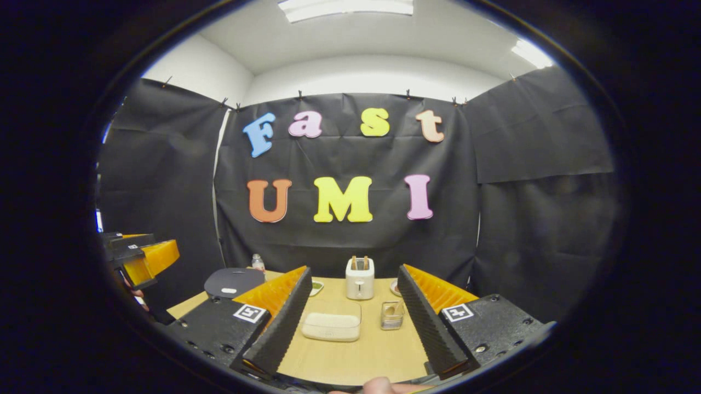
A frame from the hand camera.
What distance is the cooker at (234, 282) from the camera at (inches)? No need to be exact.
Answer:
I'd say 18 in.
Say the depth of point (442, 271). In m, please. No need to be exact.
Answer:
It's roughly 1.02 m from the lens.
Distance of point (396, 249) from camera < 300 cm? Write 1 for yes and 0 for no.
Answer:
1
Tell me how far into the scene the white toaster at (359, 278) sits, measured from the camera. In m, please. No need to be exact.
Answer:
0.68 m, roughly.
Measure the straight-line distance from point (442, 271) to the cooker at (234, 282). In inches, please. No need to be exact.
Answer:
48 in or so.
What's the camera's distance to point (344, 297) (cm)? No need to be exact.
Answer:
The camera is 72 cm from point (344, 297).
